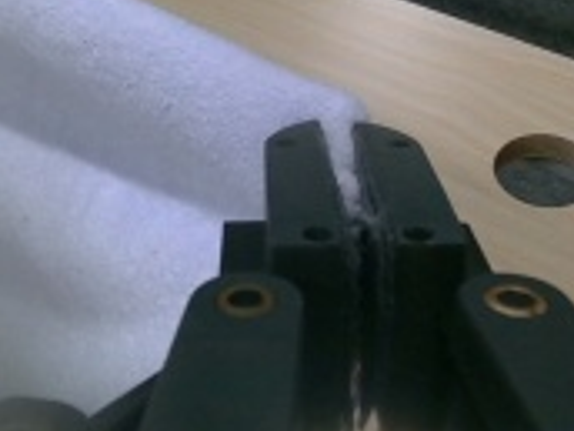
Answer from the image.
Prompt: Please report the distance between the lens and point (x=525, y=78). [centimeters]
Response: Roughly 41.3 centimeters.

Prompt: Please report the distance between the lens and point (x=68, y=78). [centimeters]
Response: Roughly 16.9 centimeters.

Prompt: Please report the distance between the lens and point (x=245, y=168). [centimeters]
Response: Roughly 15.0 centimeters.

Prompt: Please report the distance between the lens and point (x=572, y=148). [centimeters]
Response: Roughly 37.7 centimeters.

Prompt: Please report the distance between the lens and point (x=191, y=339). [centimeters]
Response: Roughly 6.6 centimeters.

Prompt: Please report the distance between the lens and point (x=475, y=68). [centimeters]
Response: Roughly 42.4 centimeters.

